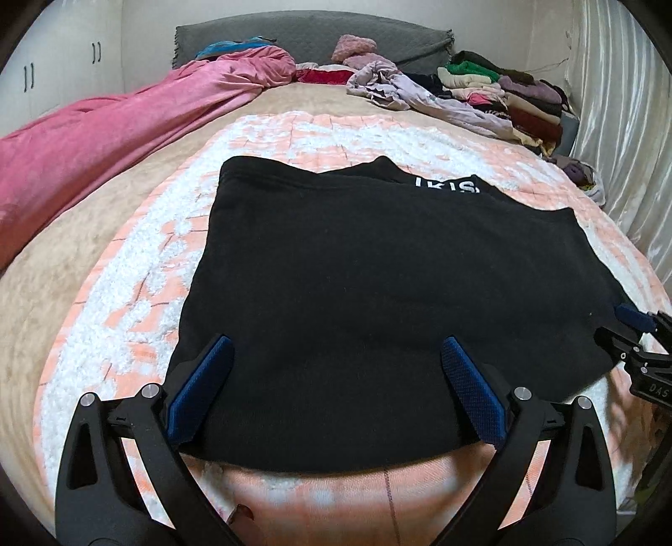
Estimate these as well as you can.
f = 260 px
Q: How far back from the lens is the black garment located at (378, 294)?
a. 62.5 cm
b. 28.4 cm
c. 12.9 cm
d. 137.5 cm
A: c. 12.9 cm
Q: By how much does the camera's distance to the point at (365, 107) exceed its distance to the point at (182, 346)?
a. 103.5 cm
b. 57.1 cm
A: b. 57.1 cm
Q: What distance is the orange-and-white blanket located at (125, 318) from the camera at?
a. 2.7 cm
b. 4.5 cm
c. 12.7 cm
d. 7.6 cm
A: c. 12.7 cm
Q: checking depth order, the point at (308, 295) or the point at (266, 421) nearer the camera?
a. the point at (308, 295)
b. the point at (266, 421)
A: b. the point at (266, 421)
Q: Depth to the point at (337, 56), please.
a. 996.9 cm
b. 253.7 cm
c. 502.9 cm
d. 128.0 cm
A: d. 128.0 cm
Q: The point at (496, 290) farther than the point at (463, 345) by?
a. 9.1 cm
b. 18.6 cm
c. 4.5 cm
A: c. 4.5 cm
